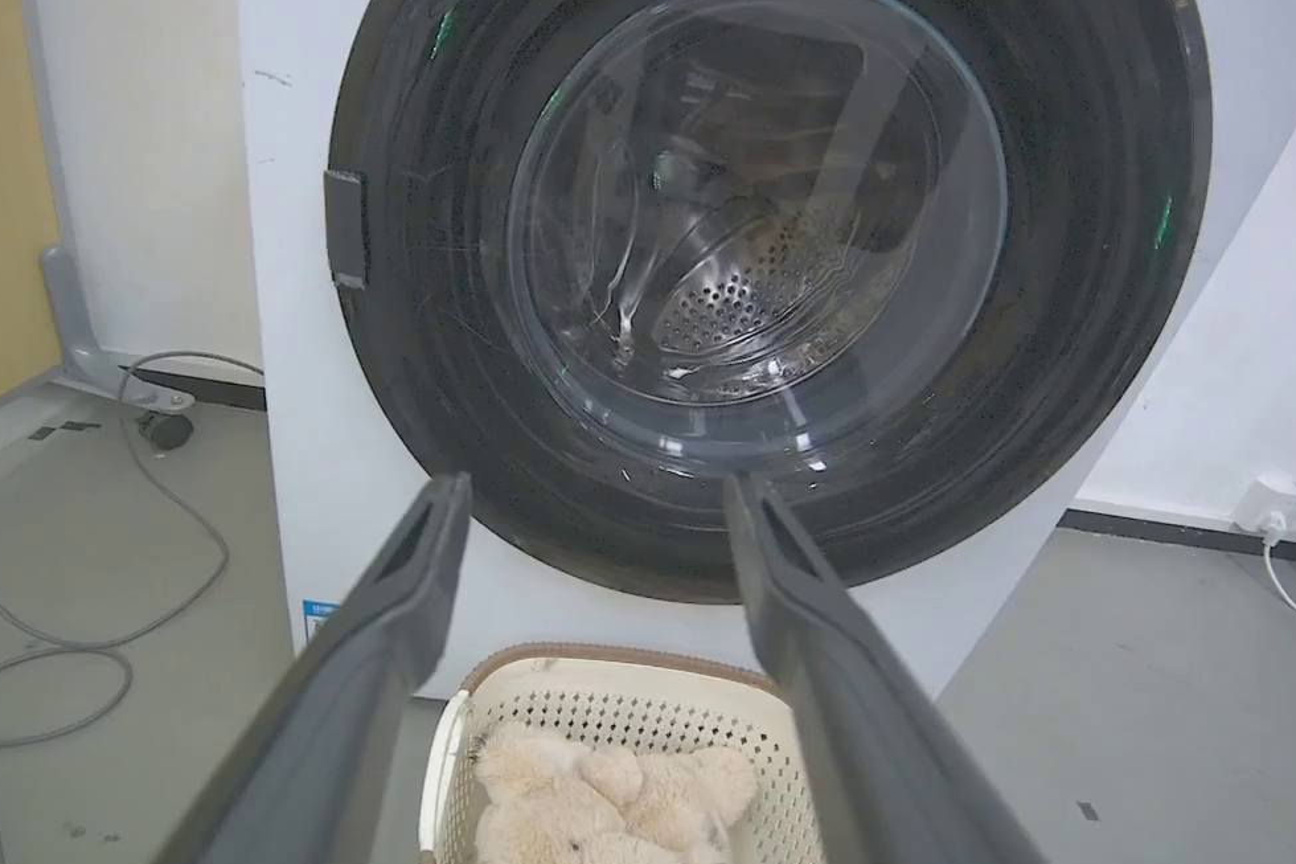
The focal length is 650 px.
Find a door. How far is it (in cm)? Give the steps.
Location: (1091, 261)
Opposite edges: (340, 299), (1173, 299)
Size in the image = 1173 - 340 = 833 px
True size ≈ 49.5 cm
Depth = focal length · true size / size in the image = 650 · 49.5 / 833 = 38.6 cm
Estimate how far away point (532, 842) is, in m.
0.42
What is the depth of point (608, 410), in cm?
49.6
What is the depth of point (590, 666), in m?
0.56
